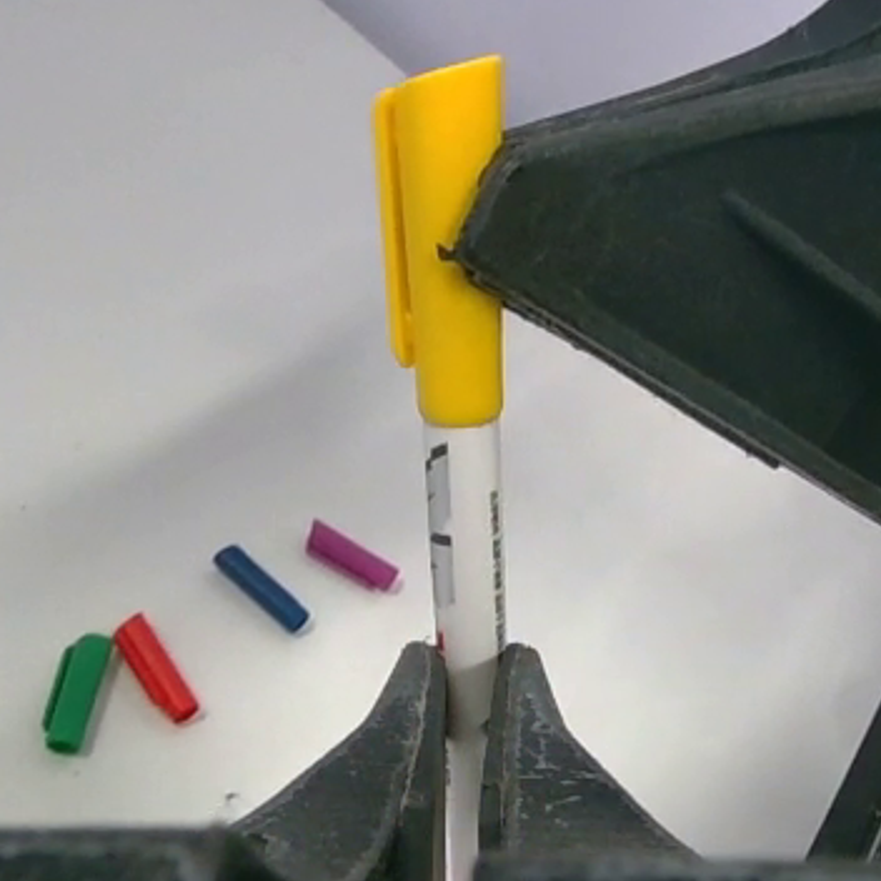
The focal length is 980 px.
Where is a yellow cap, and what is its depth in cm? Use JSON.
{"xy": [439, 121], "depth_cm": 10.6}
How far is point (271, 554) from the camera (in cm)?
39.8
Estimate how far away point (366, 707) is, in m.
0.374
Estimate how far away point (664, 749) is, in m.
0.431
